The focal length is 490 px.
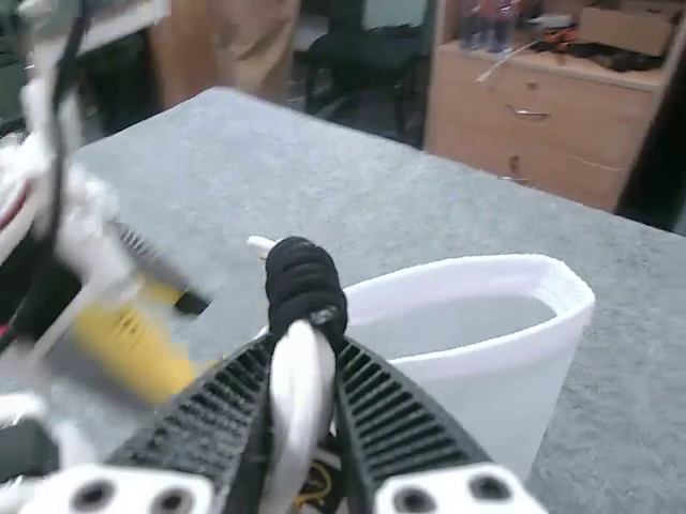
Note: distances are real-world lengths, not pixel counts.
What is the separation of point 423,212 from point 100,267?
384mm

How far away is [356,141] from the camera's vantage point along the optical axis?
621mm

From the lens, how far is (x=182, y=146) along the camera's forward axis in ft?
2.104

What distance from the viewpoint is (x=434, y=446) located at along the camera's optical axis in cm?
8.6

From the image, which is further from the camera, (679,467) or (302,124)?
(302,124)

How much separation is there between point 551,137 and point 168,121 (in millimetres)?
1006

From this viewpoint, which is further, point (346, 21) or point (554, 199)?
point (346, 21)

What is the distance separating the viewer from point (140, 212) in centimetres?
54.0

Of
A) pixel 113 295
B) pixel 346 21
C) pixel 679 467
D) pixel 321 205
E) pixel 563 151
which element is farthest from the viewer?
pixel 346 21

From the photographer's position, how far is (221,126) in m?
0.671

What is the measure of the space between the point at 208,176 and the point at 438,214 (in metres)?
0.278

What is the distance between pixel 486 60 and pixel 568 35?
0.222 m

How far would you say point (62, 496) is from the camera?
0.069 metres

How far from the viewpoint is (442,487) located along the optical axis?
0.074m

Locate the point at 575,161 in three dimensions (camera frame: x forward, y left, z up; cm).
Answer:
(128.5, -62.4, 23.7)

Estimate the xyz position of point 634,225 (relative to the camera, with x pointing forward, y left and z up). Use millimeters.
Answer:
(478, -290, 25)

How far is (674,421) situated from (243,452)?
14.23 inches

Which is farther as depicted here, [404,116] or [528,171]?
[404,116]

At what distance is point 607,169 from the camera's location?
1251 millimetres

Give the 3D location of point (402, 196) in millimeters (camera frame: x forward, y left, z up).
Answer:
(533, -71, 60)

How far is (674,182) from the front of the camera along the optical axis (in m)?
1.381

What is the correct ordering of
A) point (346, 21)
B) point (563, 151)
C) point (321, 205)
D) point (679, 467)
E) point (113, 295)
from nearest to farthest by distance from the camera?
point (113, 295), point (679, 467), point (321, 205), point (563, 151), point (346, 21)

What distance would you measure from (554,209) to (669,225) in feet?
3.869
